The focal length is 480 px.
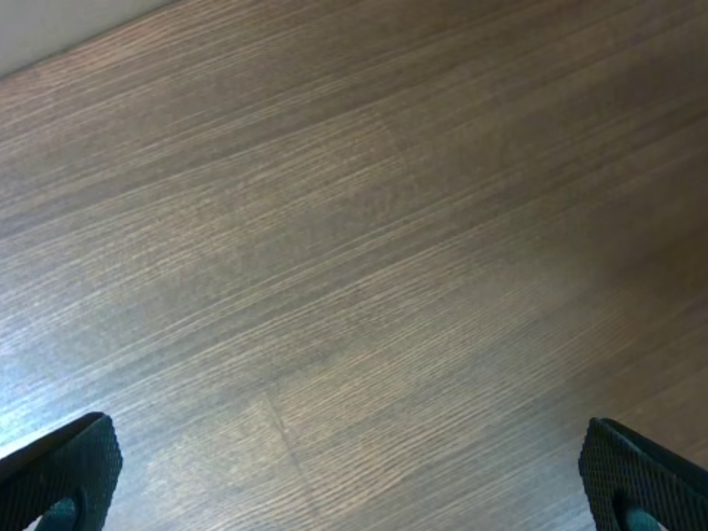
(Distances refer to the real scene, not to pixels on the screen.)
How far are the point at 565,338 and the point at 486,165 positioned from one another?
14.5 centimetres

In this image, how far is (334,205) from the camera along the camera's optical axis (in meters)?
0.36

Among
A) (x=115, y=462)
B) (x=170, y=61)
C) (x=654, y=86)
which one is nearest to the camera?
(x=115, y=462)

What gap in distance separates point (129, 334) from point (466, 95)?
31.0 cm

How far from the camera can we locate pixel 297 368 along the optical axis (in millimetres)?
342

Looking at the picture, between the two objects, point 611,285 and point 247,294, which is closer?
point 247,294

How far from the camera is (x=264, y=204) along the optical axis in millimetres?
352

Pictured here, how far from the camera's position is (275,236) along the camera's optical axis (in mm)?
351

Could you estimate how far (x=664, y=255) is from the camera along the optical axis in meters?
0.38

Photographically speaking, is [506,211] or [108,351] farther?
[506,211]

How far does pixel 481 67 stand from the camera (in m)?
0.38

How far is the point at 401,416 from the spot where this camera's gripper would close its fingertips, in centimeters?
26.3

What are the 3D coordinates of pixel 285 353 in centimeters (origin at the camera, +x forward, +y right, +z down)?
(34.2, -4.9, 6.3)

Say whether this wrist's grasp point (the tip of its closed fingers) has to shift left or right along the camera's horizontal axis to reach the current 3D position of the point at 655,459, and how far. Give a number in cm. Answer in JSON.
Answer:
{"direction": "right", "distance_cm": 4.8}

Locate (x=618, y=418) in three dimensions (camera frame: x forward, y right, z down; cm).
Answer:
(36.1, 20.0, 11.5)

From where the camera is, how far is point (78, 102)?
34.8 cm

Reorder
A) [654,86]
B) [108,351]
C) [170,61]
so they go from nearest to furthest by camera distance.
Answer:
1. [108,351]
2. [170,61]
3. [654,86]

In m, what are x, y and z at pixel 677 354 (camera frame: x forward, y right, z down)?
(0.370, 0.252, 0.069)

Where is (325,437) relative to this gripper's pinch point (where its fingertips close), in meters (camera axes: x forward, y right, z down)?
(0.244, -0.020, 0.087)

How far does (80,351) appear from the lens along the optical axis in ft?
1.08

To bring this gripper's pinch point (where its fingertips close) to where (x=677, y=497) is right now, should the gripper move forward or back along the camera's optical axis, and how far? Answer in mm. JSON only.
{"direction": "back", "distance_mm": 27}

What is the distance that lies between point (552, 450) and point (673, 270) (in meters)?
0.17

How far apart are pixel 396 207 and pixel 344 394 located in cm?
14.3

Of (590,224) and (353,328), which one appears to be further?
(590,224)

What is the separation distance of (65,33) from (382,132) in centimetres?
23.9

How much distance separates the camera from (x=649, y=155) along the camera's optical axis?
15.21 inches

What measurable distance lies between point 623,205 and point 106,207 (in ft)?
1.29
